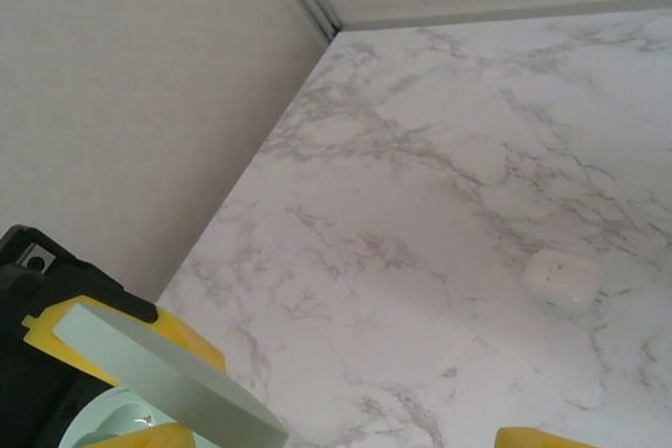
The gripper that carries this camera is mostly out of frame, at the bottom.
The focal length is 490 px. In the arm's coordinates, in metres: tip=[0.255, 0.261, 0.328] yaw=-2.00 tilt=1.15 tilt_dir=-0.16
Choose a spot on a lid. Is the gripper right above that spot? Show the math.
Lid: at (148, 362)
Going straight down, the gripper lands: below the image
Gap right in the image ~ -0.026 m
Gap up in the image ~ 0.013 m
Image right, in the arm's axes = (cos(yaw), sin(yaw)) = (cos(-2.00), sin(-2.00)) = (-0.416, -0.909)
Image up, in the arm's axes = (-sin(yaw), cos(yaw)) = (0.909, -0.416)
Move = gap right * image right + gap up * image up = -0.026 * (-0.416, -0.909) + 0.013 * (0.909, -0.416) = (0.023, 0.018) m
Goal = tip + move = (0.255, 0.261) + (0.023, 0.018) = (0.278, 0.279) m
Length of the move = sqrt(0.023**2 + 0.018**2) = 0.029 m
Lined up (within 0.02 m)? 0.029 >= 0.02, so no
